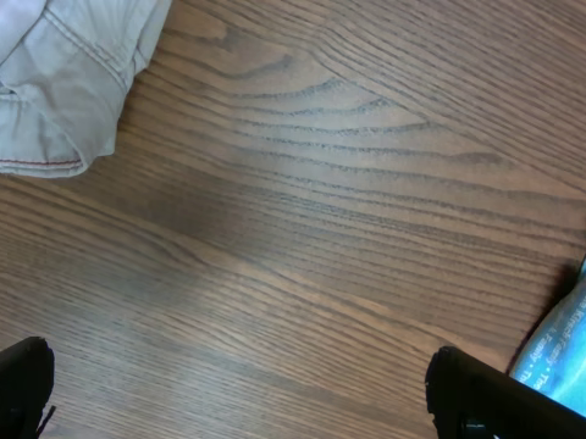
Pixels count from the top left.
Q1. Relative to my fingertips, how far to the side is the blue cloth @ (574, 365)?
a) 8.8 in left b) 8.8 in right
A1. b

Q2. tell me up or down in the wrist image to point at the blue cloth
a) up b) down
A2. b

Q3. Would the gripper still be short of the blue cloth after advancing 7 in in the direction it points?
a) No b) Yes
A3. a

